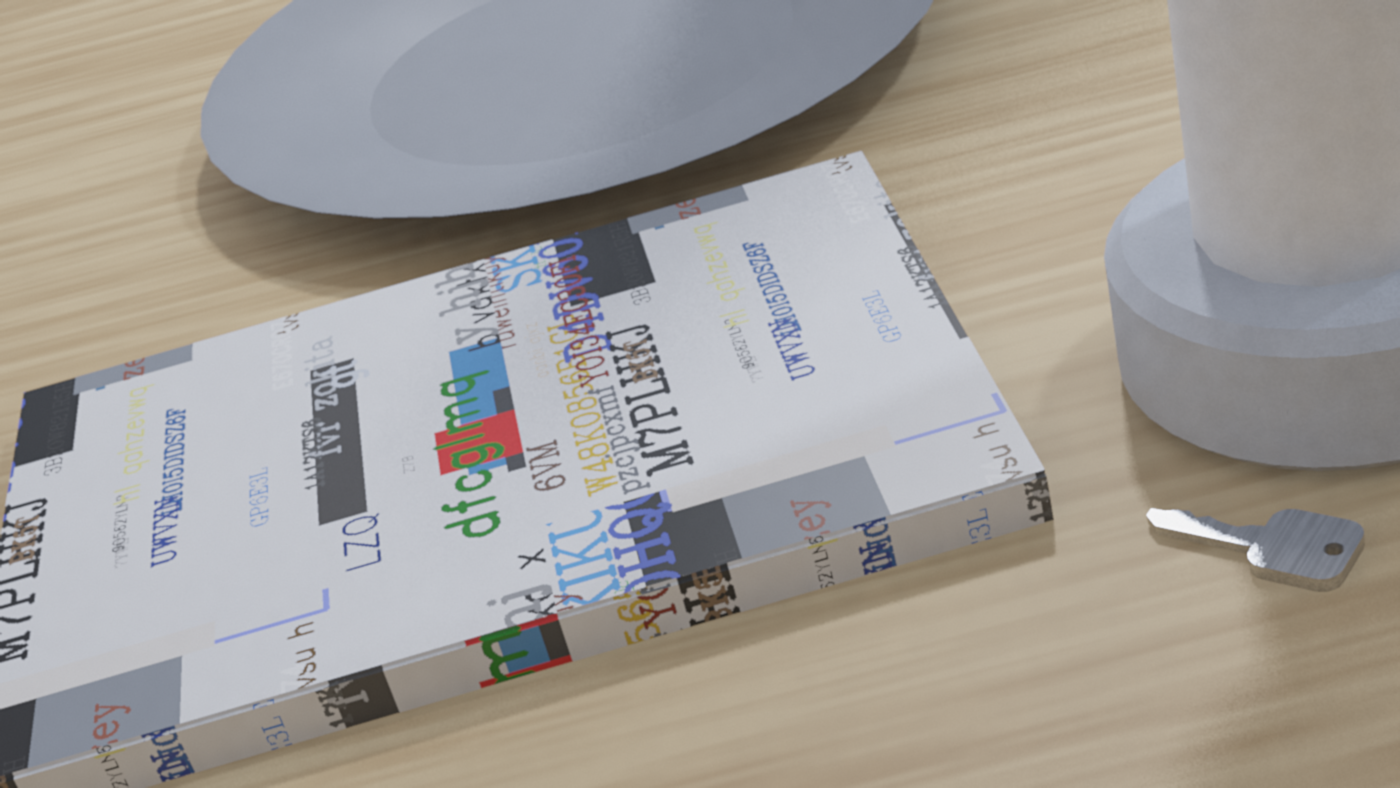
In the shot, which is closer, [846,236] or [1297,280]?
[1297,280]

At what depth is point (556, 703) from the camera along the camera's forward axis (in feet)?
1.437

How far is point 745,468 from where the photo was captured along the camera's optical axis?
1.538ft

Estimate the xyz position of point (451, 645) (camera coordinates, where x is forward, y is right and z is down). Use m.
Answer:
(0.441, -0.050, 0.051)

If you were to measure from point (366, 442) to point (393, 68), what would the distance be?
0.767 feet

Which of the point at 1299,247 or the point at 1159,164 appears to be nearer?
the point at 1299,247

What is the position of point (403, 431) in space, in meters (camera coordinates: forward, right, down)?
(0.511, -0.070, 0.009)

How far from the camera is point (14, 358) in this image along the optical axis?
612 millimetres

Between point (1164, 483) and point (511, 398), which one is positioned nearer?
point (1164, 483)

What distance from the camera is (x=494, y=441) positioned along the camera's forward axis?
0.499 m

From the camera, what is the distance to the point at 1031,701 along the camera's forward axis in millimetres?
408

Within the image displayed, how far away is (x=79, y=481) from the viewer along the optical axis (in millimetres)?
525

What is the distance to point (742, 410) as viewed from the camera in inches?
19.19

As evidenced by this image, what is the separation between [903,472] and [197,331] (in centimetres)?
23.5

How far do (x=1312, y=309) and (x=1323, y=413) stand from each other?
0.021 metres

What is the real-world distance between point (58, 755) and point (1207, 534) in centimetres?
23.5

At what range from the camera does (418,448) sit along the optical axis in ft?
1.653

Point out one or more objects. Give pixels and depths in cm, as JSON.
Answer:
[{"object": "key", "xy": [1277, 544], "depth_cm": 42.5}]
